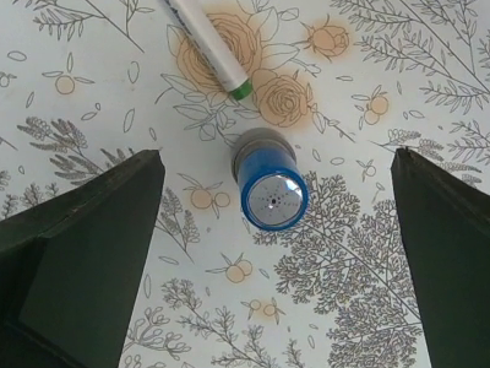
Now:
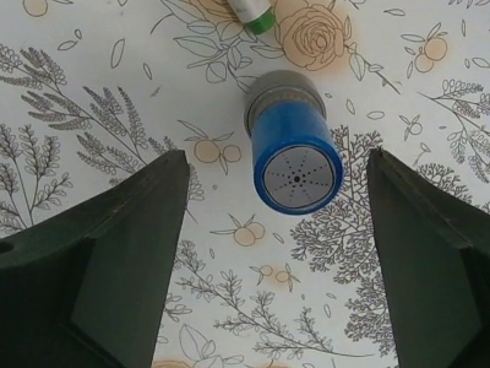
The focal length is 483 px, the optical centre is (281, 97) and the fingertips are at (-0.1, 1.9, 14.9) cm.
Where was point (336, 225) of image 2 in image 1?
[312, 258]
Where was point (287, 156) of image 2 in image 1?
[265, 184]
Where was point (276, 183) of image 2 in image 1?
[258, 205]
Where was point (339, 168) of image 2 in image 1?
[304, 191]
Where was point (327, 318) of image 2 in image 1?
[312, 349]
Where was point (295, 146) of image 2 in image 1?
[271, 175]
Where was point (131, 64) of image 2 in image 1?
[139, 129]
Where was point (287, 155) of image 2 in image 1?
[265, 183]
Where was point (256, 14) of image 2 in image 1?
[237, 84]
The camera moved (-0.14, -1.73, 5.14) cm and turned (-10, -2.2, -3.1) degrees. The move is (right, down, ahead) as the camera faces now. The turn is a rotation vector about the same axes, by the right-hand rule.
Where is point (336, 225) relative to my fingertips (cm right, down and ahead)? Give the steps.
Same point in image 1: (312, 258)
Lens distortion: small
Without the rotation = (312, 258) rotated by (10, 2.2, 3.1) degrees = (323, 171)
Shift in y = 171 - 225 = -54 px
Pixels from centre = 171 - 97 = 74 px
Depth = (focal length · move down - pixels from centre · move ahead) / shift = (483 · (-1.73) - 74 · 5.14) / (-54) = (-835.59 - 380.36) / (-54) = -1215.95 / (-54) = 22.5 cm
Right of the camera = (x - centre x) · depth / focal length = (336 - 281) · 22.5 / 483 = 2.6 cm
Down from the camera = (y - centre y) · depth / focal length = (225 - 97) · 22.5 / 483 = 6.0 cm
From the fingertips = (right, down, depth) - fingertips = (2.6, 6.0, 22.5) - (-0.1, 1.9, 14.9) = (2.7, 4.1, 7.6) cm
Is that point where the fingertips would close? no
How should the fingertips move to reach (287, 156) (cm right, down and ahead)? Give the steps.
Same point in image 1: (265, 184)
Lens distortion: small
Without the rotation = (265, 184) rotated by (10, 2.2, 3.1) degrees = (281, 98)
Shift in y = 98 - 156 = -58 px
Pixels from centre = 98 - 97 = 1 px
Depth = (focal length · move down - pixels from centre · move ahead) / shift = (483 · (-1.73) - 1 · 5.14) / (-58) = (-835.59 - 5.14) / (-58) = -840.73 / (-58) = 14.5 cm
Right of the camera = (x - centre x) · depth / focal length = (287 - 281) · 14.5 / 483 = 0.2 cm
Down from the camera = (y - centre y) · depth / focal length = (156 - 97) · 14.5 / 483 = 1.8 cm
From the fingertips = (right, down, depth) - fingertips = (0.2, 1.8, 14.5) - (-0.1, 1.9, 14.9) = (0.3, -0.1, -0.4) cm
Is that point where the fingertips would close? yes
